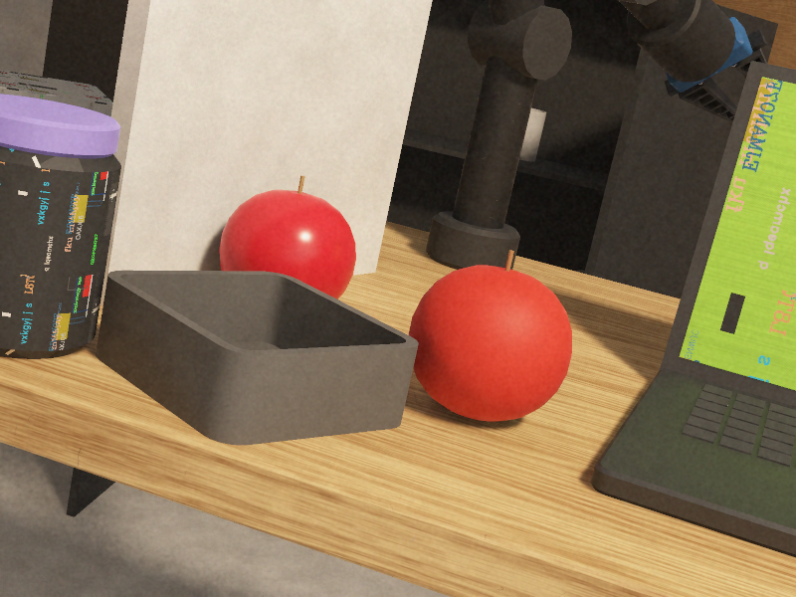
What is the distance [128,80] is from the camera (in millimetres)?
639

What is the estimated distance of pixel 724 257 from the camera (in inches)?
29.03

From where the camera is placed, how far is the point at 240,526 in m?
2.01

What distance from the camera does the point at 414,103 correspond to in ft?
7.58

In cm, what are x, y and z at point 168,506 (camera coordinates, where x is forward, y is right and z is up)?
(202.2, -37.9, -34.4)

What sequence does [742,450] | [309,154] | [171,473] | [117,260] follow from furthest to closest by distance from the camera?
[309,154] → [117,260] → [742,450] → [171,473]

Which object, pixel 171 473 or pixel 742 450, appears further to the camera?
pixel 742 450

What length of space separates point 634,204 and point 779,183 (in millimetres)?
1026

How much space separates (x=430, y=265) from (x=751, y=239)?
28.4 cm

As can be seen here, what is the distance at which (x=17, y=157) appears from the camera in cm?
53.1

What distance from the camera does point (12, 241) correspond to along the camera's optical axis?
538 millimetres

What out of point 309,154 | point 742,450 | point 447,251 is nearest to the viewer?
point 742,450

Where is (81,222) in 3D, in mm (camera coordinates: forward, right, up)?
(550, -142, 34)

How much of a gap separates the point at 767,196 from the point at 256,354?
0.37 meters

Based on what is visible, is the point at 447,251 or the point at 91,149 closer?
the point at 91,149

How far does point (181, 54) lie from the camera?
0.66 metres

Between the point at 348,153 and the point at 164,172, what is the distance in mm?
170

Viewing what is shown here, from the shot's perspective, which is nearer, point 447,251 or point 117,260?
point 117,260

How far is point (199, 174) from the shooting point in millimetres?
696

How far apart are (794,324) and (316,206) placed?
289 mm

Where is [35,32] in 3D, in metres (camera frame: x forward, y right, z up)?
(1.036, -0.307, 0.225)

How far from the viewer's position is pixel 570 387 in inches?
27.59

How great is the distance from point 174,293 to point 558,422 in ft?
0.68
